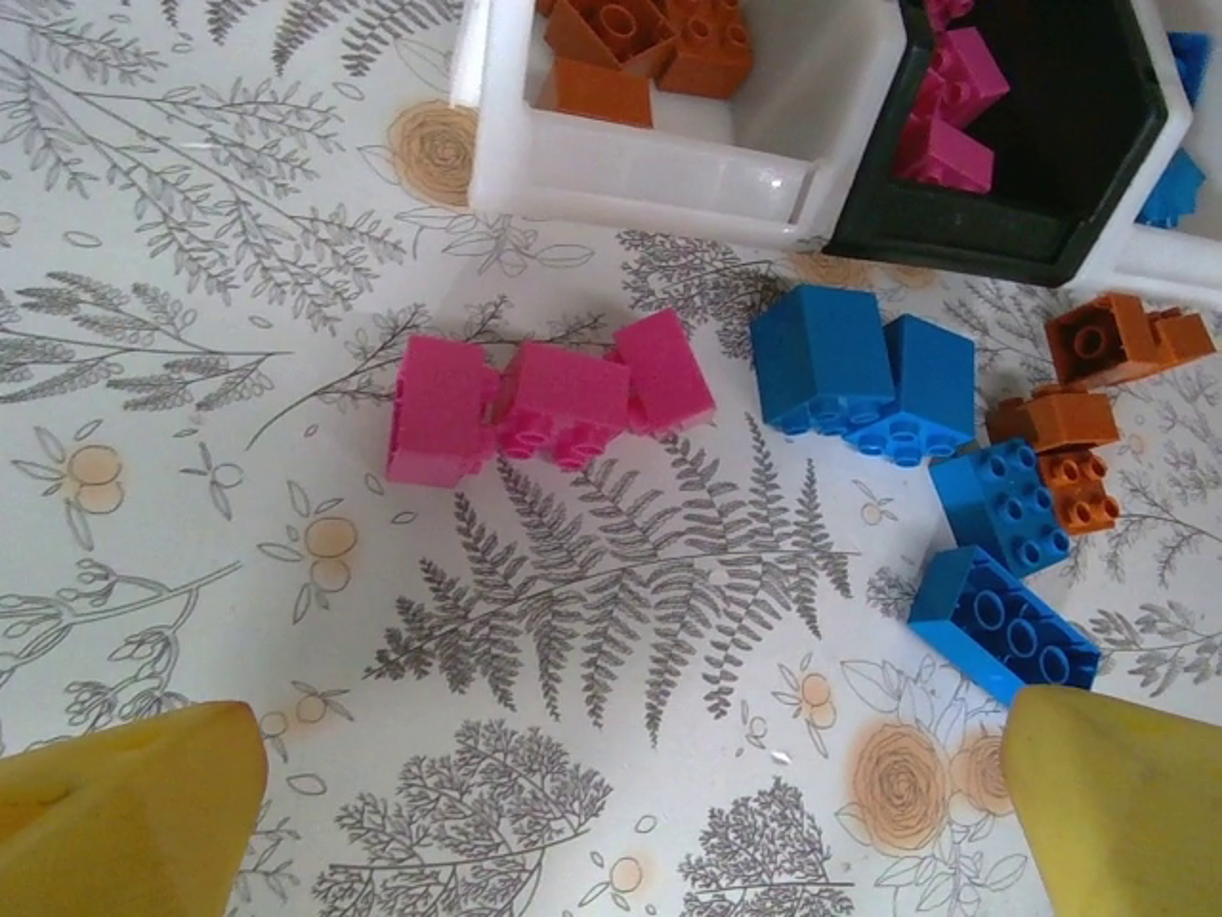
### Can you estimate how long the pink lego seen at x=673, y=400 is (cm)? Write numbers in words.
Three centimetres.

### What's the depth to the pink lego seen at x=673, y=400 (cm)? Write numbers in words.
Twenty-one centimetres.

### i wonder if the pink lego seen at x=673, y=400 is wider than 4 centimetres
No.

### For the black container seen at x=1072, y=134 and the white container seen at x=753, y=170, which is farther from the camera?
The black container.

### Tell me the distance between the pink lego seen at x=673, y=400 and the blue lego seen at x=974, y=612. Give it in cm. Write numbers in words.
Thirteen centimetres.

